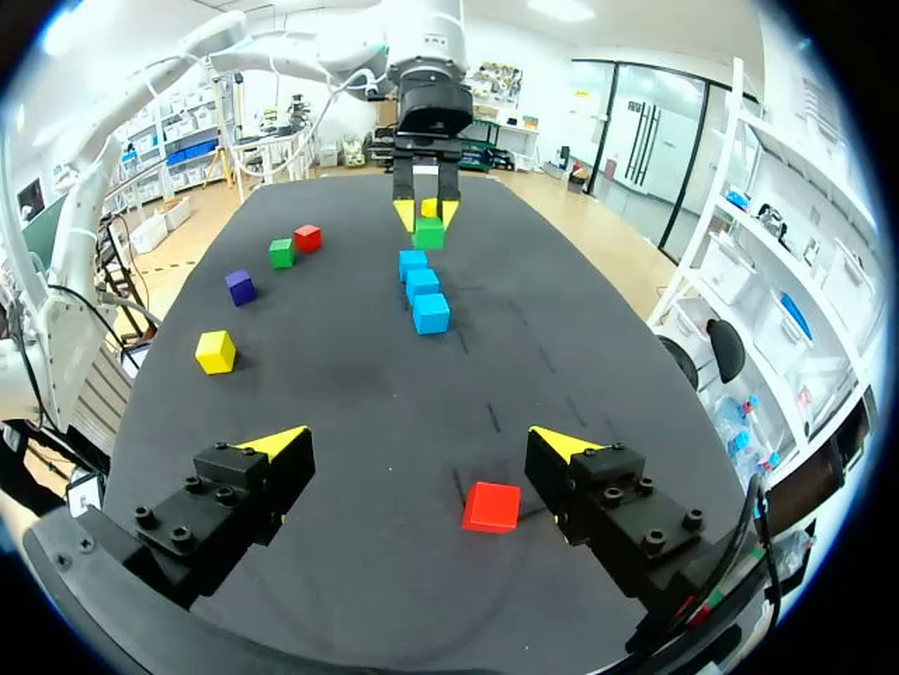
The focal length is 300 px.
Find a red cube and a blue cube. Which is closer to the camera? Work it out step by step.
Red cube: pixel (492, 505), depth: about 16.0 cm
Blue cube: pixel (429, 310), depth: about 29.1 cm
Depths: 16.0 < 29.1
Answer: red cube
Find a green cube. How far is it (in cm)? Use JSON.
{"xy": [429, 228], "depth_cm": 30.4}
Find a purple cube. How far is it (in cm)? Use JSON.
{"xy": [242, 288], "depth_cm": 30.3}
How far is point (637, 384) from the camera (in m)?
0.278
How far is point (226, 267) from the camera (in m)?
0.367
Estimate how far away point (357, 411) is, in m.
0.235
